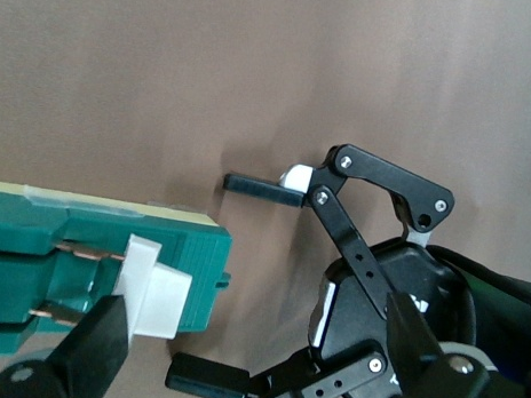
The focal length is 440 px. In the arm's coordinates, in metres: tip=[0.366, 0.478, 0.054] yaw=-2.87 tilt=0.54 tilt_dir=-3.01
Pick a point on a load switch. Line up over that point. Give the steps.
Load switch: pixel (55, 254)
Going straight down, the gripper lands at: (226, 270)
Error right in the picture ~ -0.064 m
Error up in the picture ~ 0.028 m
Picture right, in the arm's axes = (cos(yaw), sin(yaw)) = (cos(-2.87), sin(-2.87)) = (-0.963, -0.268)
Picture up, in the arm's axes = (-sin(yaw), cos(yaw)) = (0.268, -0.963)
Move = error right * picture right + error up * picture up = -0.064 * (-0.963, -0.268) + 0.028 * (0.268, -0.963) = (0.069, -0.010) m
New position = tip + move = (0.366, 0.478) + (0.069, -0.010) = (0.435, 0.468) m
Distance to move = sqrt(0.069**2 + (-0.010)**2) = 0.070 m
Already lined up (within 0.02 m)? 0.070 >= 0.02, so no
